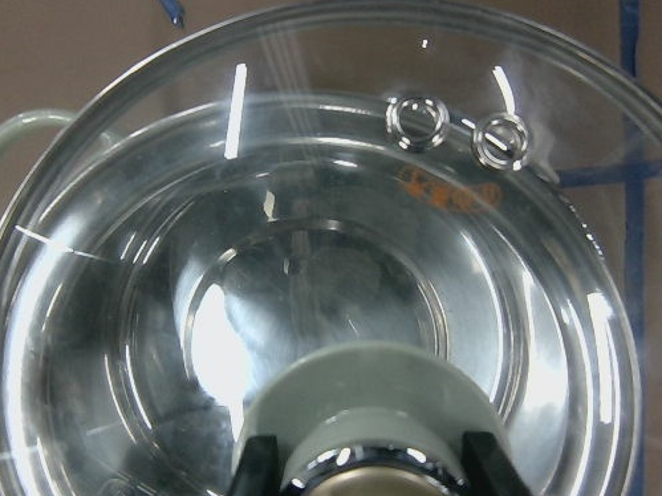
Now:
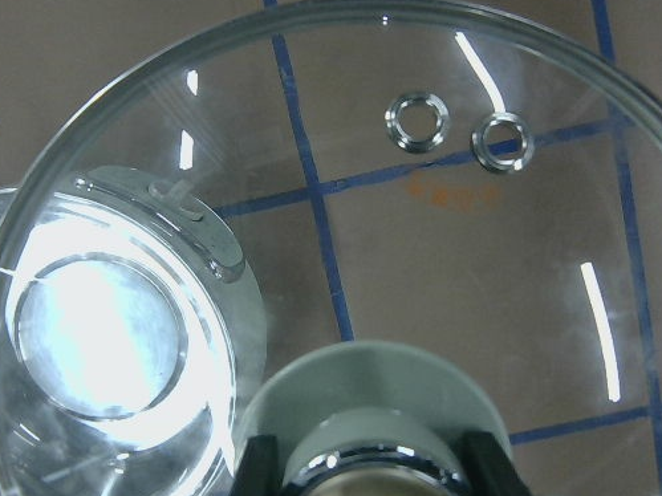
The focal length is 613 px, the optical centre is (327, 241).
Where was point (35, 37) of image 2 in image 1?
out of view
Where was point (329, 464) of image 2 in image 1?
moved
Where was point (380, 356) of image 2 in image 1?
moved
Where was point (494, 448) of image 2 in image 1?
on the gripper
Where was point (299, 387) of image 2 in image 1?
moved
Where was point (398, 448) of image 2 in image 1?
moved
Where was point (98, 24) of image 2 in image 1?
out of view
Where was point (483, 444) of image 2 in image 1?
on the gripper
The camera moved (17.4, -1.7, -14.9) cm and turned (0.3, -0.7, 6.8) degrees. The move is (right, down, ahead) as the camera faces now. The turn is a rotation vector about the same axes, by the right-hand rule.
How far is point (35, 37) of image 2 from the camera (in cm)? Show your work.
In image 1: out of view, so can't triangulate
Estimated depth ≈ 46.3 cm
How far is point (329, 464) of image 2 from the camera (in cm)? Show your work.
In image 1: it moved, so can't triangulate
Estimated depth ≈ 13.3 cm
